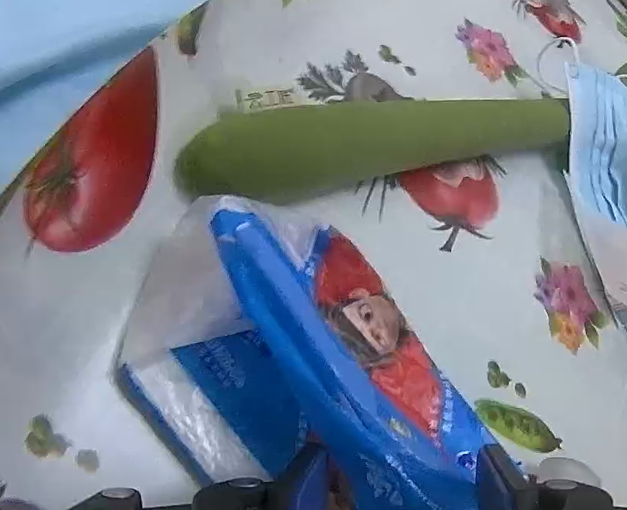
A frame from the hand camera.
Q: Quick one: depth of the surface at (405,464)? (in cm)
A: 14 cm
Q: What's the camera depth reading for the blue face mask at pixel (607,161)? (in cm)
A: 35 cm
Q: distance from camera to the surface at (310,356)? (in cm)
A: 15 cm
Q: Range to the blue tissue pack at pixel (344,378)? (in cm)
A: 15 cm
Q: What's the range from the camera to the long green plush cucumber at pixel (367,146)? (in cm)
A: 24 cm
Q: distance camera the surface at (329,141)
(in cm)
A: 23 cm
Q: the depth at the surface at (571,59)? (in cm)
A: 42 cm
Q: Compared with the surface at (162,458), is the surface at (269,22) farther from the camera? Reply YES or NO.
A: YES
